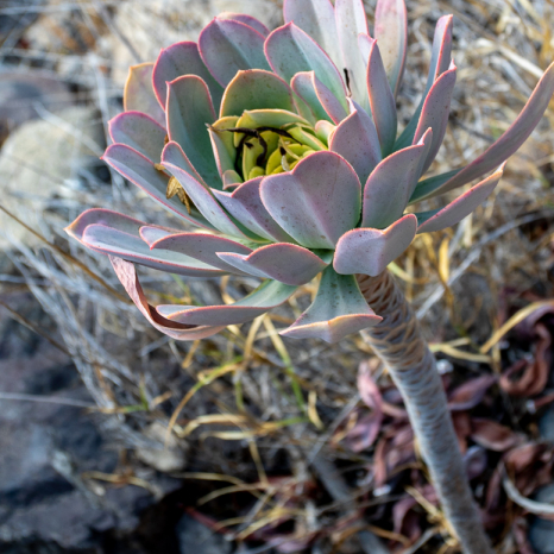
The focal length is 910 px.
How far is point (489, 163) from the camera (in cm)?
35.0
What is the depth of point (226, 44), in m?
0.369
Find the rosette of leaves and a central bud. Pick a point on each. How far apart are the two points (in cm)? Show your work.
Rosette of leaves: pixel (288, 159), depth ≈ 34.7 cm
Central bud: pixel (264, 143), depth ≈ 35.5 cm
Difference in the image plane ≈ 1.2 cm
Depth difference = 35.5 - 34.7 = 0.8 cm
Total distance = sqrt(difference in the image plane^2 + depth difference^2) = sqrt(1.2^2 + 0.8^2) = 1.4 cm
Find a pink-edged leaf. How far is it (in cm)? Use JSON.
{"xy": [144, 253], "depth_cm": 35.2}
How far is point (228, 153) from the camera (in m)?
0.359
